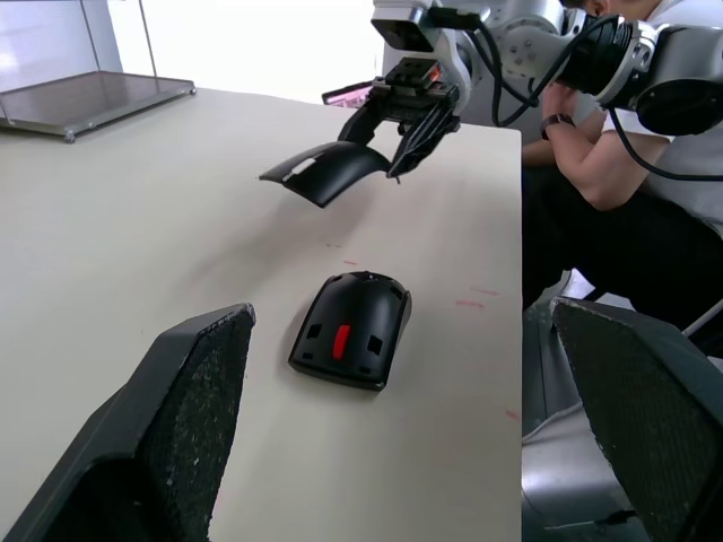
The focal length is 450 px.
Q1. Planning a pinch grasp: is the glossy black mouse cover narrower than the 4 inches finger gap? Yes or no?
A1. yes

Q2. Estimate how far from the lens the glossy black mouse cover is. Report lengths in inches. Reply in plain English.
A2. Its depth is about 10.2 inches.

